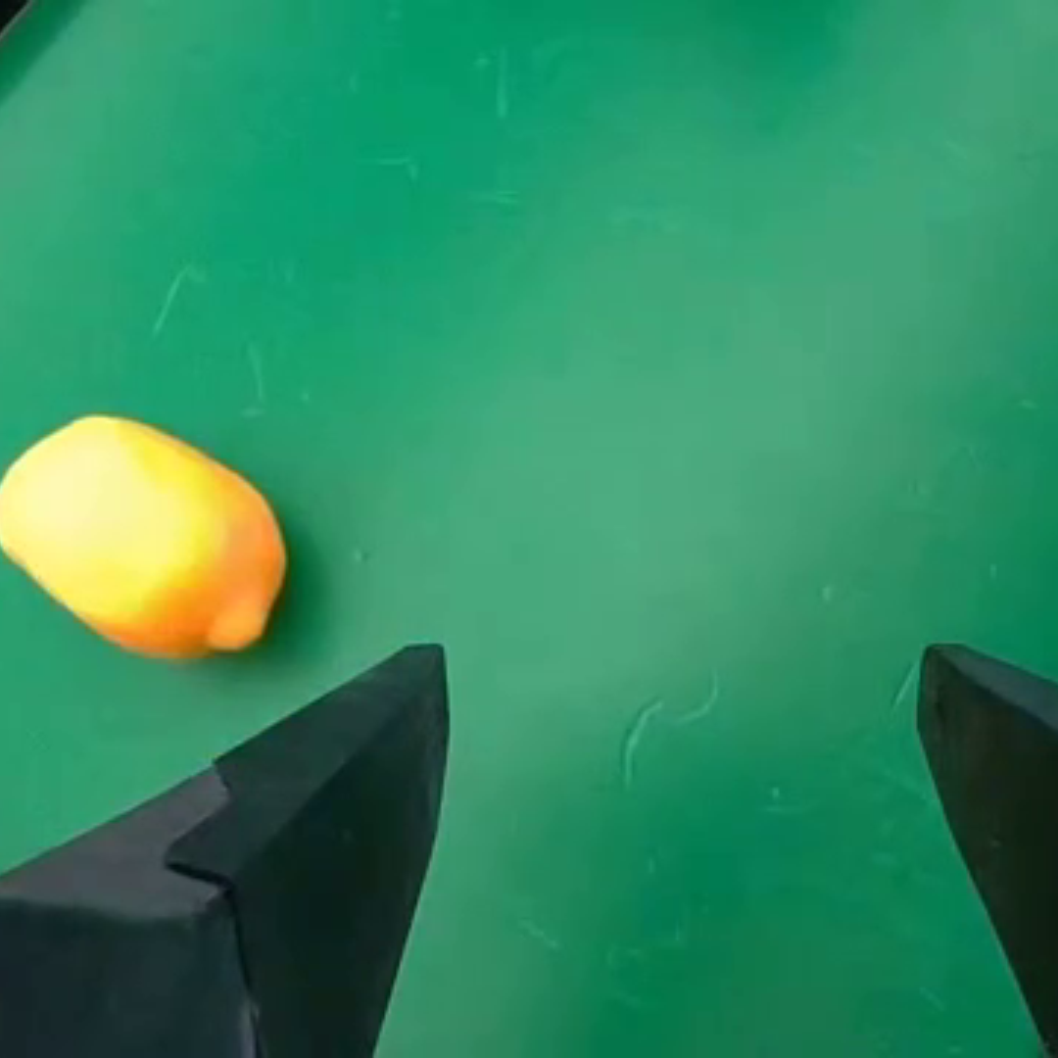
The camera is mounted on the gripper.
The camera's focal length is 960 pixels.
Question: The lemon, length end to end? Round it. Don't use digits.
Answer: Seven centimetres

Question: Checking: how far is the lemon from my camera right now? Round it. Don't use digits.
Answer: Twenty-two centimetres

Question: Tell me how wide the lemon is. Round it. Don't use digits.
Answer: Five centimetres

